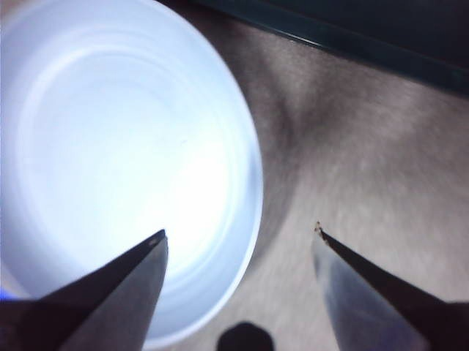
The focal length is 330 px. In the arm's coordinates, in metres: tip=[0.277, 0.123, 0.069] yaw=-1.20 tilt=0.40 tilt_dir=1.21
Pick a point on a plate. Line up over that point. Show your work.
Plate: pixel (129, 139)
Going straight down, the gripper lands at: (275, 216)
Offset right in the image: about -0.090 m
Offset up in the image: about 0.041 m
Image right, in the arm's axes = (cos(yaw), sin(yaw)) = (cos(-1.20), sin(-1.20)) = (0.362, -0.932)
Image up, in the arm's axes = (-sin(yaw), cos(yaw)) = (0.932, 0.362)
Move = offset right * image right + offset up * image up = -0.090 * (0.362, -0.932) + 0.041 * (0.932, 0.362) = (0.006, 0.099) m
Goal = tip + move = (0.277, 0.123) + (0.006, 0.099) = (0.283, 0.222) m
Length of the move = sqrt(0.006^2 + 0.099^2) = 0.099 m
Lined up before moving (within 0.02 m)? 0.099 >= 0.02, so no
